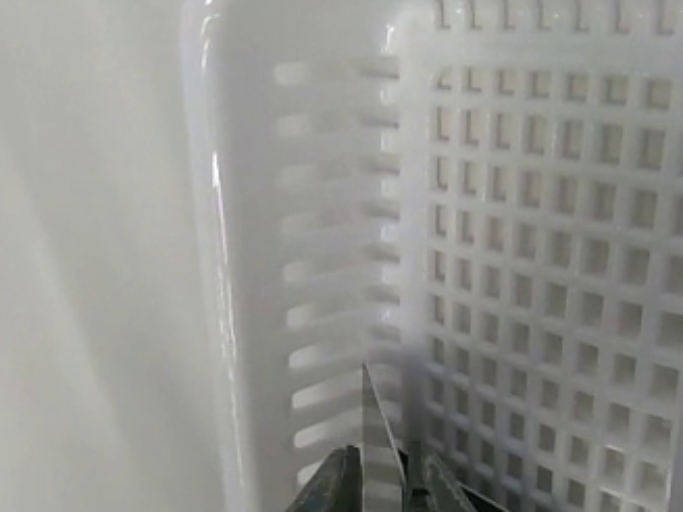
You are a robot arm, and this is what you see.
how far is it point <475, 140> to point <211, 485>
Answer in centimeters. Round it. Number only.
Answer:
17
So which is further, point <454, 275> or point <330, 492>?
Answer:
point <454, 275>
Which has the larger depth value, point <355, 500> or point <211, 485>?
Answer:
point <211, 485>
